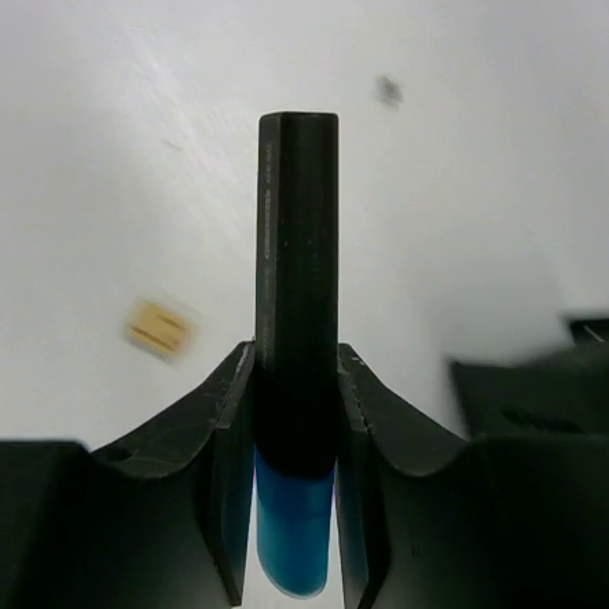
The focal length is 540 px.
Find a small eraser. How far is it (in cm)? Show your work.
Location: (161, 330)
Opposite edges: (133, 316), (183, 343)
Span in the image = sqrt((183 - 133)^2 + (343 - 316)^2) = 57 px
Physical span ≈ 3.3 cm
Distance from the camera = focal length * physical span / span in the image = 540 * 3.3 / 57 = 31.3 cm
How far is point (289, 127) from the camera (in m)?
0.11
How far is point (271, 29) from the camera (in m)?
0.35
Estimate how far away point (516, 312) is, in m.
0.38
